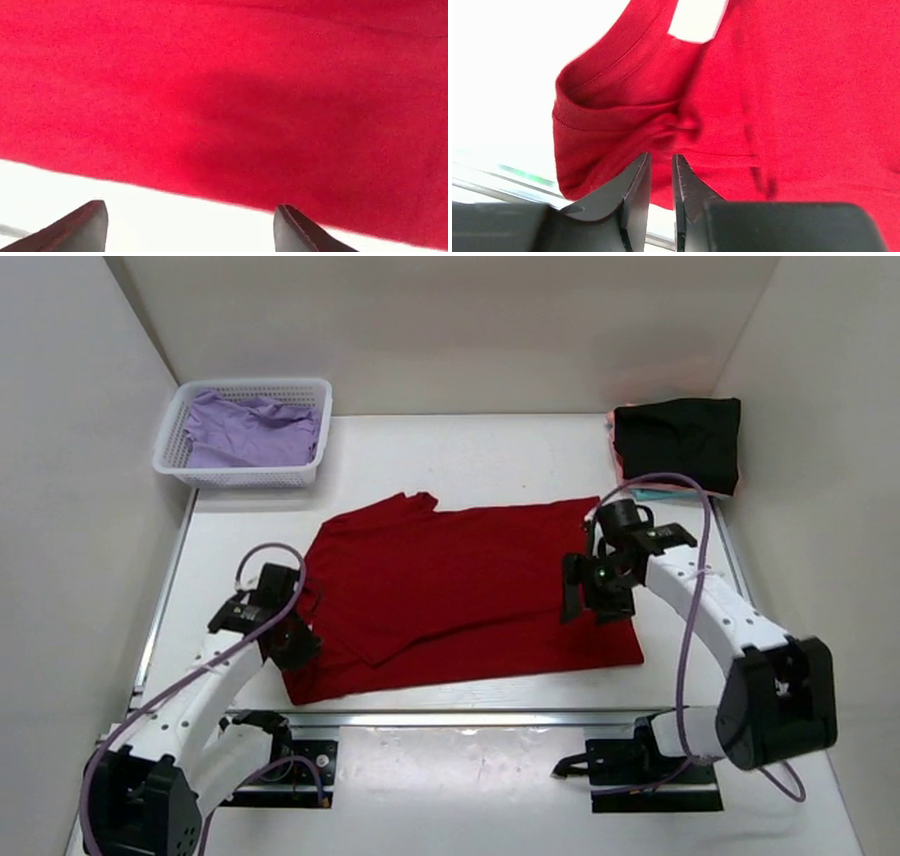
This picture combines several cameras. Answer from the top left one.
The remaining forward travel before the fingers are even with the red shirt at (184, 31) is three inches.
